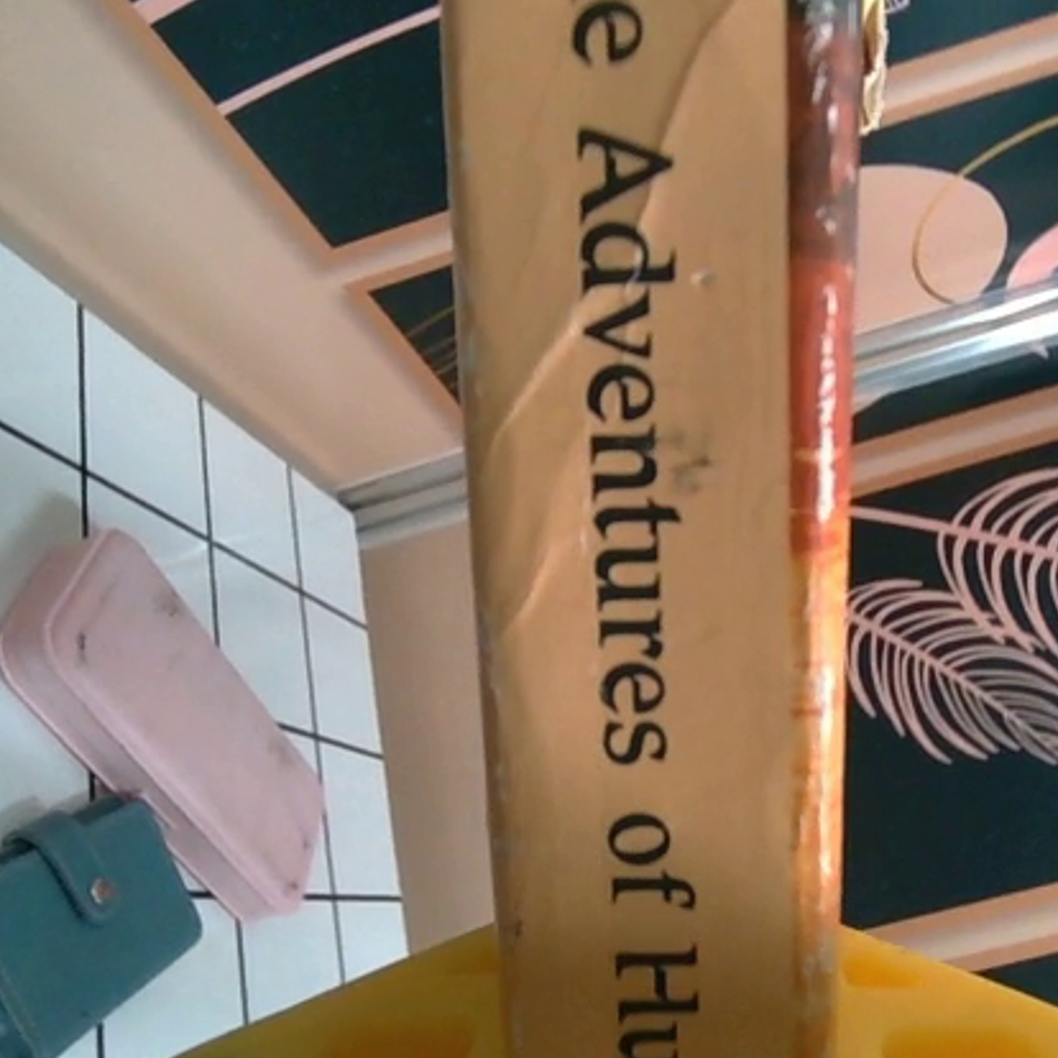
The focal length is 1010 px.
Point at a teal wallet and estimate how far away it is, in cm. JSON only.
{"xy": [60, 931], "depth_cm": 37.2}
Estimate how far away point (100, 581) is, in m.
0.430
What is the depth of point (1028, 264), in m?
0.745
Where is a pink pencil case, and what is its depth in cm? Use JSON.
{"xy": [162, 724], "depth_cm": 44.3}
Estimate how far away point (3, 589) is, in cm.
41.3
